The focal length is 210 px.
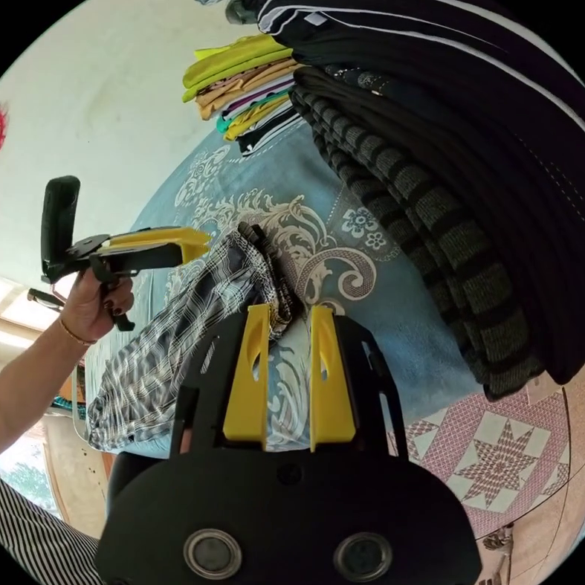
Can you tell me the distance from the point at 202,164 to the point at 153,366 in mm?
619

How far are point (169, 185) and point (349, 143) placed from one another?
83.8 cm

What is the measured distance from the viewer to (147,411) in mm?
331

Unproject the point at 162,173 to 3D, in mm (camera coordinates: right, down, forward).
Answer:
(-595, -566, 783)

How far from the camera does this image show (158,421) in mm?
297

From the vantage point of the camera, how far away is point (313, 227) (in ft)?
0.84

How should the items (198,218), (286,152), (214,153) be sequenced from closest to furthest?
(286,152) → (198,218) → (214,153)

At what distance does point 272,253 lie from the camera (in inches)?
10.80

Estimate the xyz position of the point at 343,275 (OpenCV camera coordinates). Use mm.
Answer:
(52, -18, 209)

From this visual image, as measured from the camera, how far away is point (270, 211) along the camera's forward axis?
31.0cm

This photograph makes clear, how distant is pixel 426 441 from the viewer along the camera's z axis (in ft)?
1.69

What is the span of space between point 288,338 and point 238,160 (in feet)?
1.50

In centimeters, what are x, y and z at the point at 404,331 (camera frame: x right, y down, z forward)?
(9.4, 3.1, 15.9)

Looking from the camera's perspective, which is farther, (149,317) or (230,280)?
(149,317)

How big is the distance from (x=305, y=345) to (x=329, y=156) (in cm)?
22.4

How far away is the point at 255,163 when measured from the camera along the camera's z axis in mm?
397

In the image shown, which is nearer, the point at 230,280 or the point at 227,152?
the point at 230,280

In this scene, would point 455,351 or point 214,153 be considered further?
point 214,153

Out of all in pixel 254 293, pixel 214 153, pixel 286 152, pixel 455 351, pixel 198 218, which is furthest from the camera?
pixel 214 153

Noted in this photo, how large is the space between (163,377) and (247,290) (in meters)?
0.26

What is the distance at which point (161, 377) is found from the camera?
0.33 metres

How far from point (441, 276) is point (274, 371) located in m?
0.18

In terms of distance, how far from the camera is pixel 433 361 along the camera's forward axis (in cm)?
14.2
